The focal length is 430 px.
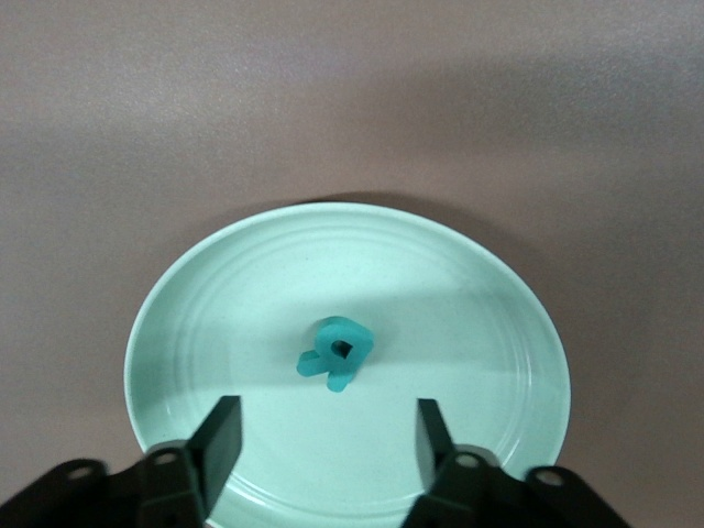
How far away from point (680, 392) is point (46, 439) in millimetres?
343

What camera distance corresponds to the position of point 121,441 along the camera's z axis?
0.242m

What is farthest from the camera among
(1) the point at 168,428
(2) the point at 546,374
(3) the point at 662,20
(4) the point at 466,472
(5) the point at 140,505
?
(1) the point at 168,428

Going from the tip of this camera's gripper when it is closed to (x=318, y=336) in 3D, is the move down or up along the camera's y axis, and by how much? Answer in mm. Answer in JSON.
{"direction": "up", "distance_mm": 31}

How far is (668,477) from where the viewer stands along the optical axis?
0.746 feet

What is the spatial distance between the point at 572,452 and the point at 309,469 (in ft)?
0.465

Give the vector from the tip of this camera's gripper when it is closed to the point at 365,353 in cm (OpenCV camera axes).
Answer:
(1.5, -2.3, 3.3)

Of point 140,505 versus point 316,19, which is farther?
point 316,19

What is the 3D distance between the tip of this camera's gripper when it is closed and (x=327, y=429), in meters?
0.064

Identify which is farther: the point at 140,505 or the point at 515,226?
the point at 515,226

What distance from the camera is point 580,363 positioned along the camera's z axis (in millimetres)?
206

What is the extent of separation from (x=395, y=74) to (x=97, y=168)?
0.441ft

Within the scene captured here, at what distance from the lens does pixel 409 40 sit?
0.161 m

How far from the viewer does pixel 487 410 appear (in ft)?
0.688

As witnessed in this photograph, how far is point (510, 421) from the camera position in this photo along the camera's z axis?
0.680ft

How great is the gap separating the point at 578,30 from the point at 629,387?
0.542 ft

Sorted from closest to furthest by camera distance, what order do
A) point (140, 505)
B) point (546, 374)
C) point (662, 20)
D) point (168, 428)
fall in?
1. point (140, 505)
2. point (662, 20)
3. point (546, 374)
4. point (168, 428)

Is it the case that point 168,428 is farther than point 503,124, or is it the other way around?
point 168,428

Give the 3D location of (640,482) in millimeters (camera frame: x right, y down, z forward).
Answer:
(155, 116, 230)

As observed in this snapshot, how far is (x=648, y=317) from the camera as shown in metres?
0.195

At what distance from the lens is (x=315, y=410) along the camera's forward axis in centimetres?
22.0

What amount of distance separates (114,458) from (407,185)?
0.749 feet

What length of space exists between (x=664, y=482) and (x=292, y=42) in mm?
286

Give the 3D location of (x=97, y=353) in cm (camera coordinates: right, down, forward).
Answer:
(-13.5, 4.4, 22.1)

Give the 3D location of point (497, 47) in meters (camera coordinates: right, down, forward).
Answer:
(0.054, -0.083, 0.160)

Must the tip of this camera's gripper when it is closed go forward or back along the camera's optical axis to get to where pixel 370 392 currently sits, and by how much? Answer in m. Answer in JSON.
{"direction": "forward", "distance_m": 0.049}

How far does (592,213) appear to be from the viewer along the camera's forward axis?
0.180 metres
